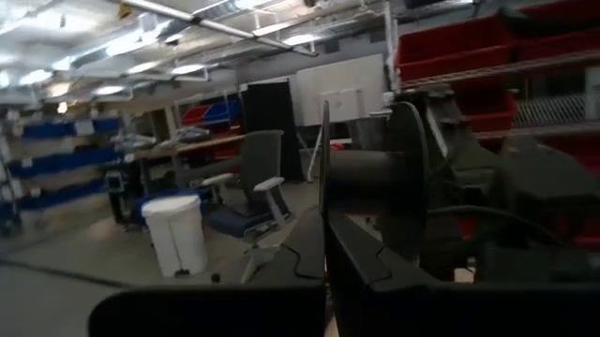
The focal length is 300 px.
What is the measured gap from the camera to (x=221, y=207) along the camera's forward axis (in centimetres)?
254.4

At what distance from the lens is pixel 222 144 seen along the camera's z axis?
157.87 inches

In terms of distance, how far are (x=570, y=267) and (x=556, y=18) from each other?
184.6 cm

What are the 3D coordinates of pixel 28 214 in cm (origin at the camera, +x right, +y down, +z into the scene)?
(-356.7, 57.3, 391.5)

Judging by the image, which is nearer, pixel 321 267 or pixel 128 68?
pixel 321 267

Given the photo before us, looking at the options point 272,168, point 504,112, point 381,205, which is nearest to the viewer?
point 381,205

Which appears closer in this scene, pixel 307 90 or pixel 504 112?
pixel 504 112

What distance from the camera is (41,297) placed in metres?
2.422

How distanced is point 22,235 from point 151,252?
215.2 cm

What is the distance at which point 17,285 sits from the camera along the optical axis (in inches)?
106.49

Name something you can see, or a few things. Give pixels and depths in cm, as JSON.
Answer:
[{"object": "spool", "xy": [375, 173], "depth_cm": 12.9}]

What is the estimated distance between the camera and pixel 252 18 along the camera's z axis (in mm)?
4904

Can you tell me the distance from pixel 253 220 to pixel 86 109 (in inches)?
171.63

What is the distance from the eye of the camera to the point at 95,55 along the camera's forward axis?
4.870 meters

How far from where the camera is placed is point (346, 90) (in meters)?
5.047

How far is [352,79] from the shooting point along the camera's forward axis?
5.002 m

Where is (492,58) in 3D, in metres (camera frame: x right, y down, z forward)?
(0.972, -0.575, 1.530)

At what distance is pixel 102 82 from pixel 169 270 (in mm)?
4291
